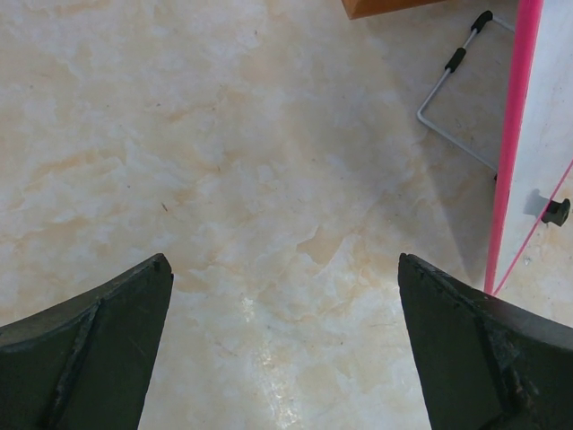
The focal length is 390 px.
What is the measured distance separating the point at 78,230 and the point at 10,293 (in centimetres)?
6.7

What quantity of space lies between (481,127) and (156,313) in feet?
1.21

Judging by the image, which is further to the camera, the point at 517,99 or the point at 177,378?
the point at 177,378

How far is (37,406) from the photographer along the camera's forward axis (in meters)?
0.07

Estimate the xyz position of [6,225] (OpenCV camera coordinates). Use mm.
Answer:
(-219, 8, 299)

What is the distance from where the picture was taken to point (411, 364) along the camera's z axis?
1.068ft

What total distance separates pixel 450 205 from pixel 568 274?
133mm

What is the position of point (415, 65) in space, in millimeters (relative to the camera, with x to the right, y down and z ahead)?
(130, -150, 388)

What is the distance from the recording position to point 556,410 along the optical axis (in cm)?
6.4

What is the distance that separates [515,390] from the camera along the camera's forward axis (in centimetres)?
7.5

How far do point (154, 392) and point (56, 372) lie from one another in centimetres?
24.7

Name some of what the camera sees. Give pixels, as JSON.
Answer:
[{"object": "wire stand", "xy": [421, 112]}]

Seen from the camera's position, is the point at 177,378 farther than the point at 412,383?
No

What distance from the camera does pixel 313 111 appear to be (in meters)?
0.36

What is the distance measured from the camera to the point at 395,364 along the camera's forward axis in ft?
1.06

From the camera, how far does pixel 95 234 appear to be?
308mm

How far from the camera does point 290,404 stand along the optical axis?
0.30 m

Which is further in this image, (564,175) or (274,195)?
(564,175)
